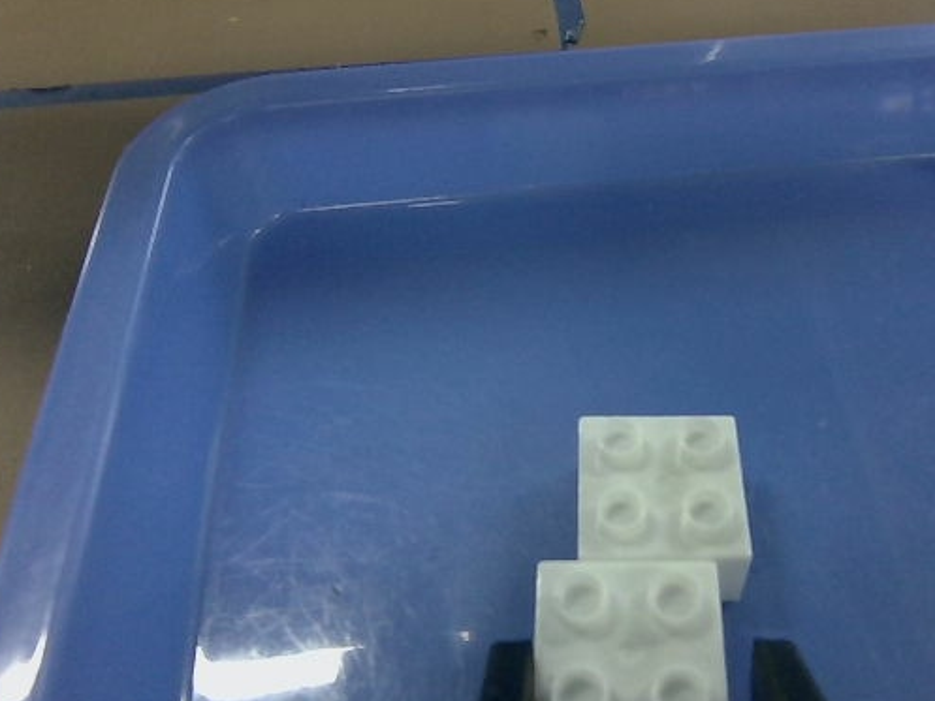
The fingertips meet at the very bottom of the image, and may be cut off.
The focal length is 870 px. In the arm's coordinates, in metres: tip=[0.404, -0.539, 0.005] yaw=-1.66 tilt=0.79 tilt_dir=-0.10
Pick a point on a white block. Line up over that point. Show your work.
White block: at (631, 636)
Going straight down, the gripper lands at: (643, 698)
Gap right in the picture ≈ -0.003 m
Gap up in the picture ≈ 0.003 m
Picture right, in the arm's axes = (cos(yaw), sin(yaw)) = (cos(-1.66), sin(-1.66)) = (-0.089, -0.996)
Picture up, in the arm's axes = (-sin(yaw), cos(yaw)) = (0.996, -0.089)
Move = gap right × picture right + gap up × picture up = -0.003 × (-0.089, -0.996) + 0.003 × (0.996, -0.089) = (0.003, 0.003) m
Target = tip + move = (0.404, -0.539) + (0.003, 0.003) = (0.407, -0.536) m
Length of the move = √(0.003² + 0.003²) = 0.004 m
Lined up already (within 0.02 m)? 0.004 < 0.02, so yes
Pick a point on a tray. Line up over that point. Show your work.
Tray: at (885, 247)
Going straight down, the gripper lands at: (643, 698)
Gap right in the picture ≈ 0.072 m
Gap up in the picture ≈ 0.119 m
Picture right, in the arm's axes = (cos(yaw), sin(yaw)) = (cos(-1.66), sin(-1.66)) = (-0.089, -0.996)
Picture up, in the arm's axes = (-sin(yaw), cos(yaw)) = (0.996, -0.089)
Move = gap right × picture right + gap up × picture up = 0.072 × (-0.089, -0.996) + 0.119 × (0.996, -0.089) = (0.112, -0.082) m
Target = tip + move = (0.404, -0.539) + (0.112, -0.082) = (0.516, -0.621) m
Length of the move = √(0.112² + (-0.082)²) = 0.139 m
Lined up already (within 0.02 m)? 0.139 ≥ 0.02, so no
